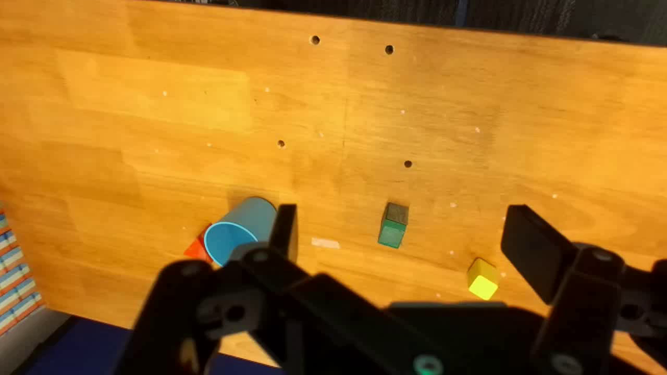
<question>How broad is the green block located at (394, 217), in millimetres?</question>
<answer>It measures about 30 millimetres.</answer>
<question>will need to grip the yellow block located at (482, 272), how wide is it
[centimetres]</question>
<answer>That'd be about 4.1 centimetres.</answer>
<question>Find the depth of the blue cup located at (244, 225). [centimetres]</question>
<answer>Approximately 46.3 centimetres.</answer>
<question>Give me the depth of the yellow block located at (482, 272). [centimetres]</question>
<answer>47.9 centimetres, roughly.</answer>
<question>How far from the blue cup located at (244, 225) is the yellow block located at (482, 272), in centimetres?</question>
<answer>I get 30.2 centimetres.</answer>
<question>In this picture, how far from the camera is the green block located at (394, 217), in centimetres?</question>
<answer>Maybe 47.3 centimetres.</answer>
